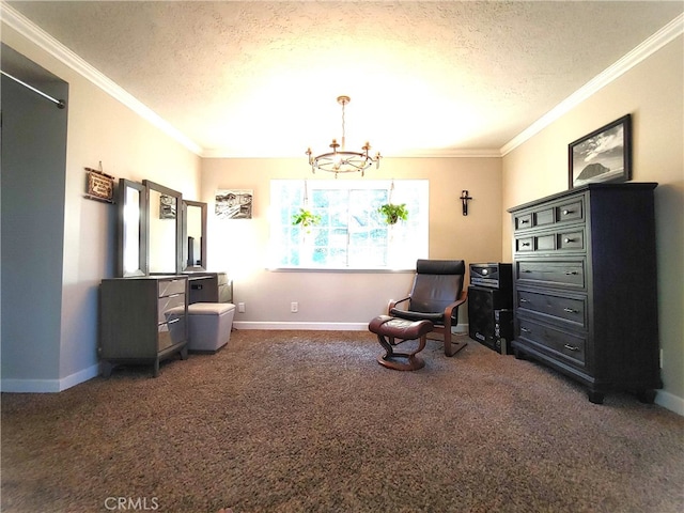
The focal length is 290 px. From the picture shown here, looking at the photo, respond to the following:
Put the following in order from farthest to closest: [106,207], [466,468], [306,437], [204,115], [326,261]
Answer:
[326,261], [204,115], [106,207], [306,437], [466,468]

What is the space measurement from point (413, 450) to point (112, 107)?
3.41 meters

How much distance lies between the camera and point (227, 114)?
9.84 feet

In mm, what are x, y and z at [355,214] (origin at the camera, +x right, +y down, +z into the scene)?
(188, -596, 4137)

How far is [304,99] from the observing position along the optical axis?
8.74 feet

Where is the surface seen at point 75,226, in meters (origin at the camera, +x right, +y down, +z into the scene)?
(-1.98, -0.23, 2.18)

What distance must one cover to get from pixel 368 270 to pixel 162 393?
2.63m

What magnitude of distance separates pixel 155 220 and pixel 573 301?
375 cm

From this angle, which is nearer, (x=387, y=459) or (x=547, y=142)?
(x=387, y=459)

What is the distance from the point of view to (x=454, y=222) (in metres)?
3.99

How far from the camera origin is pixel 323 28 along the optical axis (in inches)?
71.8

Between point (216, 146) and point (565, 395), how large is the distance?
14.8ft

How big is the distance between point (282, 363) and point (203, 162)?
2.99 m

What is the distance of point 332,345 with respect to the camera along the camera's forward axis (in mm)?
3258

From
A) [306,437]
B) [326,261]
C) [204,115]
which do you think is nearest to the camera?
[306,437]

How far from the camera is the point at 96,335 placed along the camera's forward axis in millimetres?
2389

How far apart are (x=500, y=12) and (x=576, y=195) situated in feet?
4.20

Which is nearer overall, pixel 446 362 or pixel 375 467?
pixel 375 467

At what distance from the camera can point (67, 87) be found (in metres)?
2.12

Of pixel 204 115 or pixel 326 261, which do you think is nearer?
pixel 204 115

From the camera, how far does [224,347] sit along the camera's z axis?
316 cm

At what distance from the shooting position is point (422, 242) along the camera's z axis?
13.4 feet

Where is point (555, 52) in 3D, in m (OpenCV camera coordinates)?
(1.49, -1.43, 2.05)
